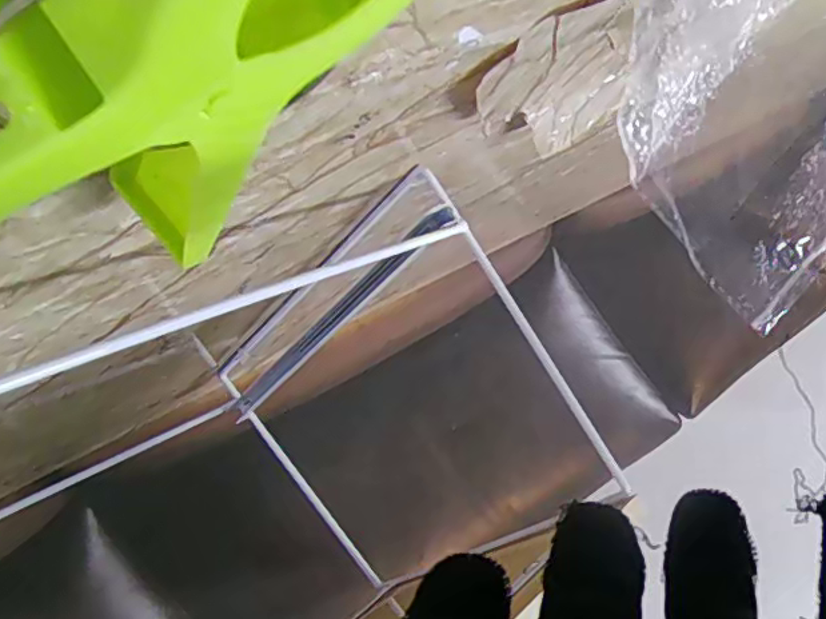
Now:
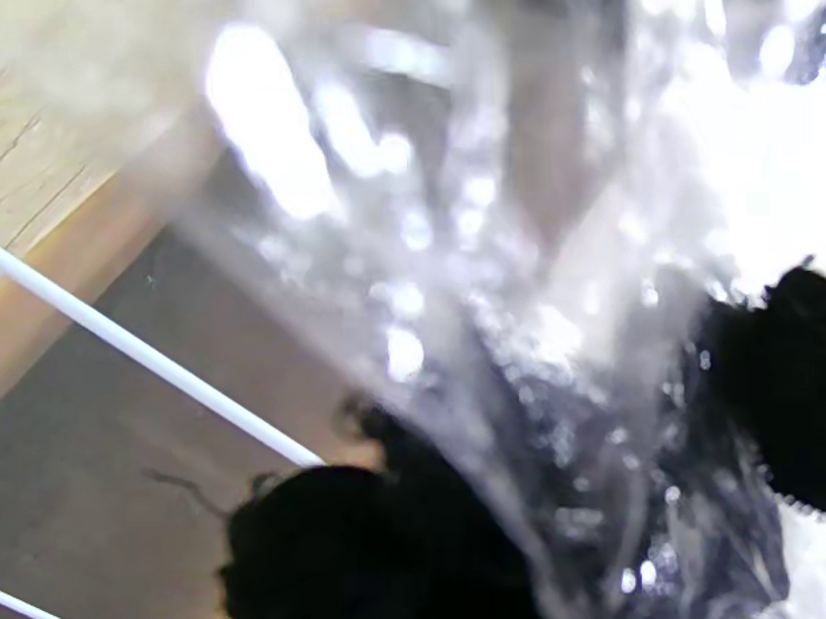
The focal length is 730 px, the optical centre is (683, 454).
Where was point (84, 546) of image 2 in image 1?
[362, 497]
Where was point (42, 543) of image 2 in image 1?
[340, 486]
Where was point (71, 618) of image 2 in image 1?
[337, 541]
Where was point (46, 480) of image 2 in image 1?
[357, 449]
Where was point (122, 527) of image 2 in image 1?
[386, 494]
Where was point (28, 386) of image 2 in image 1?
[370, 388]
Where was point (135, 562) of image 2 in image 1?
[385, 519]
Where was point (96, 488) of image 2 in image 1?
[382, 464]
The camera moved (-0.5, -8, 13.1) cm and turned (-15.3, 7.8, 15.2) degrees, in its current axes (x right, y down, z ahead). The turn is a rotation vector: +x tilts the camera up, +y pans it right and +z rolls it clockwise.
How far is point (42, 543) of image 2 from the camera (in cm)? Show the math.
Same point in image 1: (340, 486)
Lens distortion: too large to triangulate
Depth by eye ≈ 34.9 cm
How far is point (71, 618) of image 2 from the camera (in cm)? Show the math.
Same point in image 1: (337, 541)
Lens distortion: too large to triangulate
Depth by eye ≈ 35.3 cm
